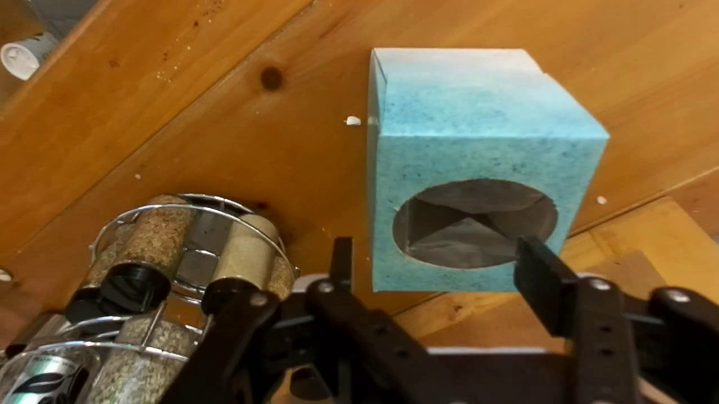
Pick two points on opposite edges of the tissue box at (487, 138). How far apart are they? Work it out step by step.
Actual span ≈ 16.2 cm
Endpoints: (486, 291), (488, 49)
Apparent span = sqrt((488 - 486)^2 + (291 - 49)^2) = 242 px
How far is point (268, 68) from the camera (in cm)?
29.8
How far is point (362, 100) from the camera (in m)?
0.31
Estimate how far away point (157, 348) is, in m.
0.25
